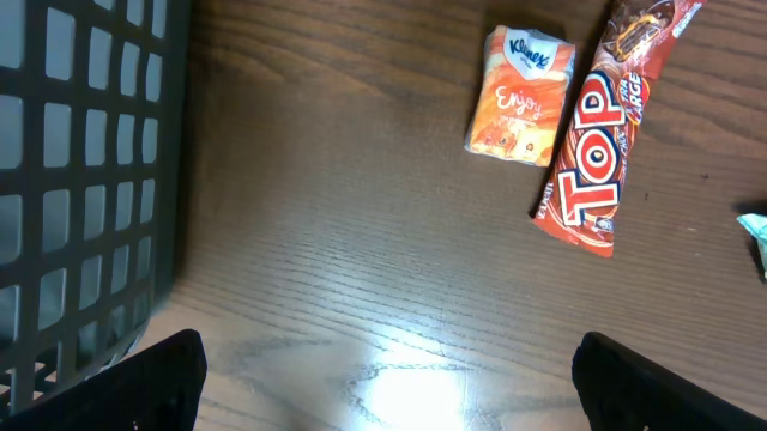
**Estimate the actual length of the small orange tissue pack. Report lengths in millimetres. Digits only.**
78

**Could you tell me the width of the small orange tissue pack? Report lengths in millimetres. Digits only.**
51

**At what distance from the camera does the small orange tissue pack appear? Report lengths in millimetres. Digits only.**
226

